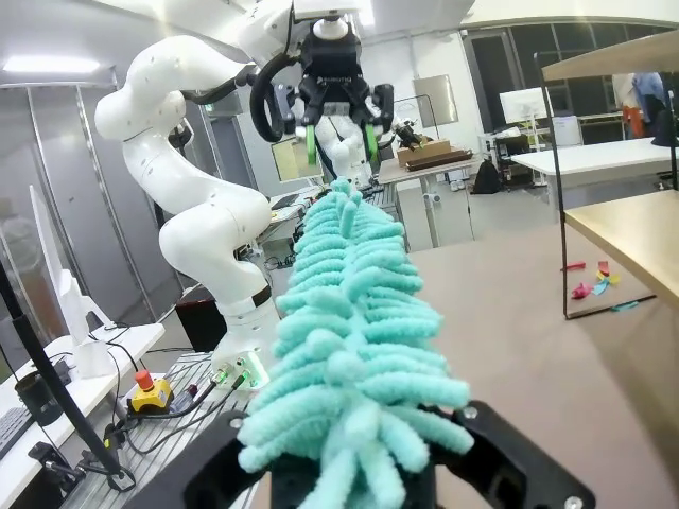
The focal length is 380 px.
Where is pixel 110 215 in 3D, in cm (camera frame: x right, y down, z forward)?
(-223.7, -47.7, 324.3)

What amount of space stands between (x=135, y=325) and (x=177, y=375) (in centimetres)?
308.0

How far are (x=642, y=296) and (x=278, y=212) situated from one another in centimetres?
215.1

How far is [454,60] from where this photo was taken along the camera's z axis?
533.0 centimetres

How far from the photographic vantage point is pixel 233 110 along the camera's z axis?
534.9 cm

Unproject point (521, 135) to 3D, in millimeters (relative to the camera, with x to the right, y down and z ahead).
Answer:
(2450, -1752, 4568)

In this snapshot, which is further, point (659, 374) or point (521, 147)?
point (521, 147)

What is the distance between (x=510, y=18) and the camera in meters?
4.681

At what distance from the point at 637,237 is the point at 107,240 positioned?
3846 millimetres

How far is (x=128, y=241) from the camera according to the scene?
3.478 metres

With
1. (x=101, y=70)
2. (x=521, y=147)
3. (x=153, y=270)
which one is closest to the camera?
(x=101, y=70)

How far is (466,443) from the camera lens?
8.5 cm

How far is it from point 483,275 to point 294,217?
170.0 cm

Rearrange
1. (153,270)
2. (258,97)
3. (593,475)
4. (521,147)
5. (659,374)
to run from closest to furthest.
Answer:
(593,475)
(659,374)
(258,97)
(153,270)
(521,147)

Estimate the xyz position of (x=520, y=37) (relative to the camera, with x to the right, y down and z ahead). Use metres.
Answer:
(3.094, -3.902, 5.231)

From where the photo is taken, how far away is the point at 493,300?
23.39 inches

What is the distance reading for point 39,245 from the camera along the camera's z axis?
2.397 metres

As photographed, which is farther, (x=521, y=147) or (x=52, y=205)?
(x=521, y=147)

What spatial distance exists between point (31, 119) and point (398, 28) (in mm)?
4901

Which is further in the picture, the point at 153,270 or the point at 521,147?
the point at 521,147

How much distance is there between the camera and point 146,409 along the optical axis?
745 mm

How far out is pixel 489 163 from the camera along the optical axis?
4.559 metres

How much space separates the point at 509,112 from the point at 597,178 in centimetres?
366.1
